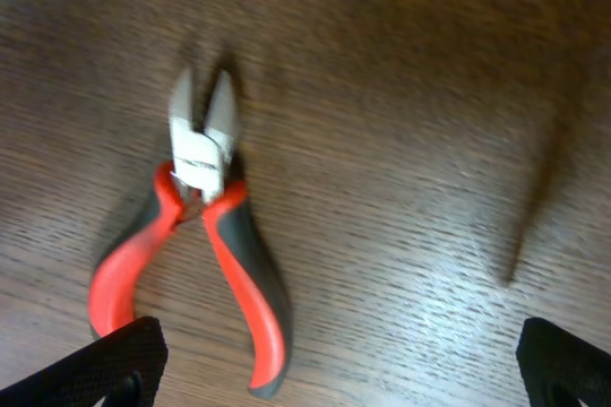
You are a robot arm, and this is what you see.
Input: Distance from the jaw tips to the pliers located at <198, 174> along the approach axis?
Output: approx. 1.5 cm
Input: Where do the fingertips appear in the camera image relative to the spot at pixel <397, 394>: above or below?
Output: above
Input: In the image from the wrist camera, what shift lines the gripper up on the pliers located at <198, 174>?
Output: 3.5 cm left, then 3.9 cm up
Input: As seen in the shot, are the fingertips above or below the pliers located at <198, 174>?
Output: below
